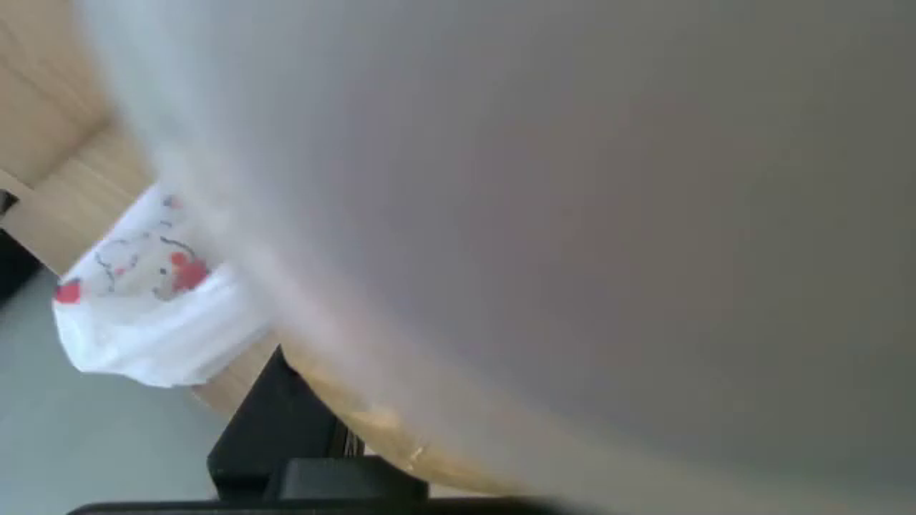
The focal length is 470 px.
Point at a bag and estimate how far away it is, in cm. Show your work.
Position in the image: (173, 341)
Edge pixels: (97, 245), (203, 381)
Apparent size = sqrt((203 - 97)**2 + (381 - 245)**2) = 172 px
Physical size ~ 16.8 cm
Depth = focal length * physical size / apparent size = 470 * 16.8 / 172 = 45.9 cm
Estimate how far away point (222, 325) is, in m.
0.44
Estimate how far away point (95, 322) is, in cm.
43.9
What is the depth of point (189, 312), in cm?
42.0
